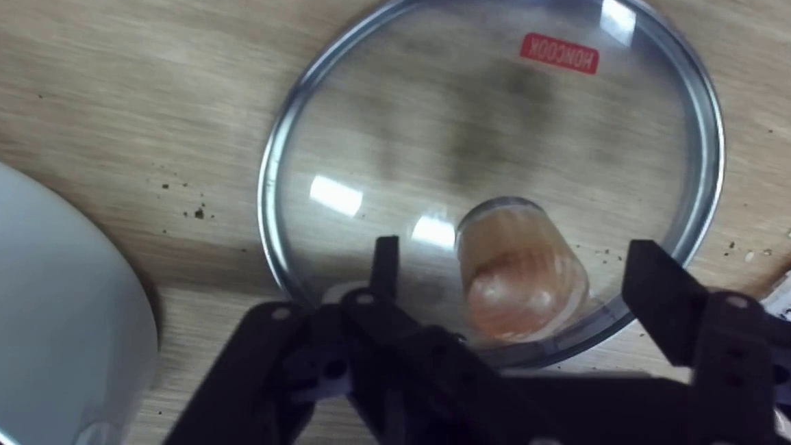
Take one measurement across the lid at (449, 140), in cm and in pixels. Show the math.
True size ≈ 17.1 cm
Opposite edges: (292, 89), (707, 225)
Size in the image = √((707 − 292)² + (225 − 89)²) = 437 px
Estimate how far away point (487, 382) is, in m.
0.084
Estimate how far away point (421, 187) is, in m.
0.189
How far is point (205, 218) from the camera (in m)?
0.187
